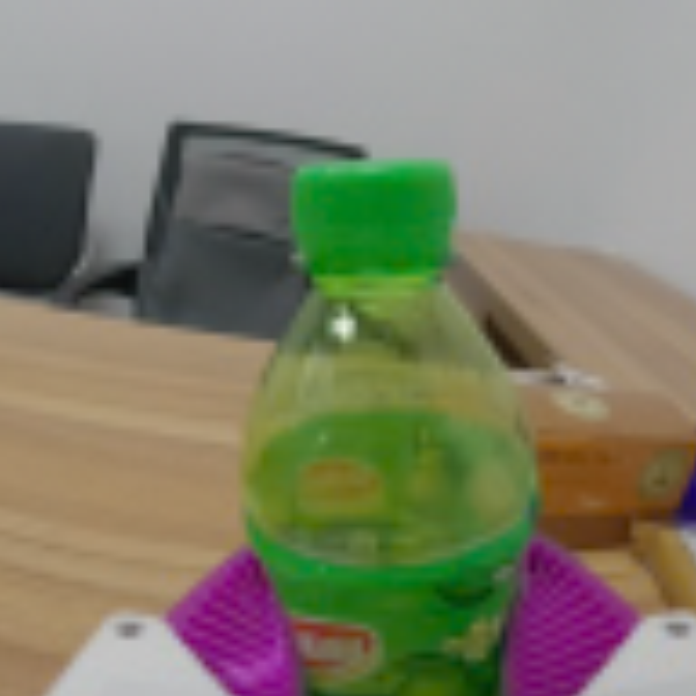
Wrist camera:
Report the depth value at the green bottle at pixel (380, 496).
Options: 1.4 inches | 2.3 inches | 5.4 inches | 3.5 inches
3.5 inches
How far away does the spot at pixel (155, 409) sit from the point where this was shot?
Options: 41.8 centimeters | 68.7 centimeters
41.8 centimeters
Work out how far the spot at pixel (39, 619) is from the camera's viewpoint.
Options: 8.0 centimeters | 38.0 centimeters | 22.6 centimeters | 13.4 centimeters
22.6 centimeters
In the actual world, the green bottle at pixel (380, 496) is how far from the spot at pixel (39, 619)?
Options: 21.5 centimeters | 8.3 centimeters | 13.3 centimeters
21.5 centimeters
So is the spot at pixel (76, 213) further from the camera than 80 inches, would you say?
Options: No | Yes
No
